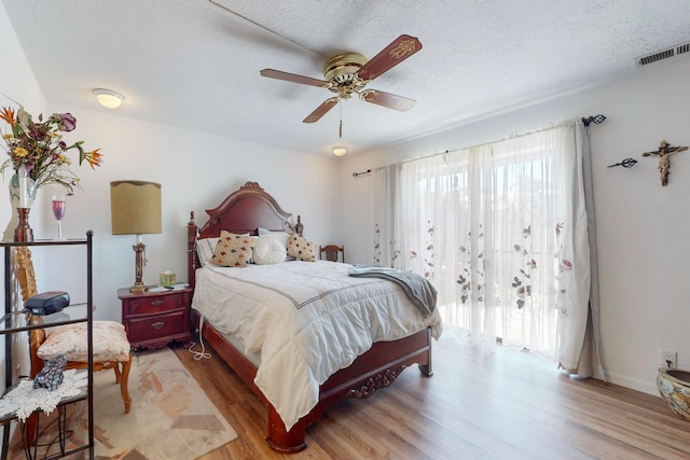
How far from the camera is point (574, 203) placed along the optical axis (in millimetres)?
2613

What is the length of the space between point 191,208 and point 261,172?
1076 mm

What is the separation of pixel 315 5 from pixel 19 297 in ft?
8.12

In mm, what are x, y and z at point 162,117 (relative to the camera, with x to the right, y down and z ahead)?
(-2022, -1241, 3322)

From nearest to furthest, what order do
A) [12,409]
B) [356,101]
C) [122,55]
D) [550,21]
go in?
[12,409] < [550,21] < [122,55] < [356,101]

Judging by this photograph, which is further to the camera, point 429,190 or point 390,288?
point 429,190

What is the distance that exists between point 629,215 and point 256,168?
4077 mm

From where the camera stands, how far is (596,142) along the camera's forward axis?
2564mm

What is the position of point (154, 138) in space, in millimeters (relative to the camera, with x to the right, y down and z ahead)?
(-2200, -1059, 3471)

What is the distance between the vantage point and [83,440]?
5.74 feet

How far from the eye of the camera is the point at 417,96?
2.81 m

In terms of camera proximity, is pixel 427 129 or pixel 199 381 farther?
pixel 427 129

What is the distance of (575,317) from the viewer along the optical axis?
2.57m

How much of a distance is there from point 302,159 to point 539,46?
3396 millimetres

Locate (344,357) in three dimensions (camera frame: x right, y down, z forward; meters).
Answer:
(0.00, 0.78, 1.84)

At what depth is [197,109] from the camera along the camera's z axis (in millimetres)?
3080

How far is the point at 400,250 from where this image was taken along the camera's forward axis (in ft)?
13.5

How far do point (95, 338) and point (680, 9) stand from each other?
13.0ft

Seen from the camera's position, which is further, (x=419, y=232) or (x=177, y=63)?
(x=419, y=232)

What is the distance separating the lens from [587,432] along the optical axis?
1.84 metres

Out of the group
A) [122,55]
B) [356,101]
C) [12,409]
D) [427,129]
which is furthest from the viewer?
[427,129]

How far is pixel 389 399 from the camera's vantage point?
2221 millimetres

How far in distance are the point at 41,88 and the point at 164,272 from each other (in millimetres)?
2006
